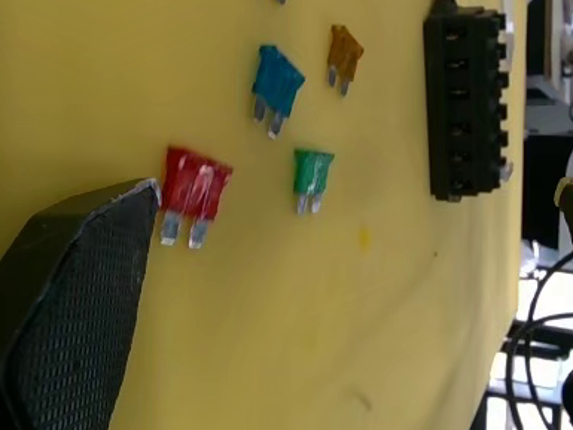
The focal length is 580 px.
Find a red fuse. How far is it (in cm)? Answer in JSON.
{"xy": [195, 179], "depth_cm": 11.6}
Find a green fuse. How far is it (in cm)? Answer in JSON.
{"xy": [311, 161], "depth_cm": 16.2}
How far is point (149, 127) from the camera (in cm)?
10.5
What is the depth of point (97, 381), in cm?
7.4
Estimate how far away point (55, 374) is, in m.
0.064
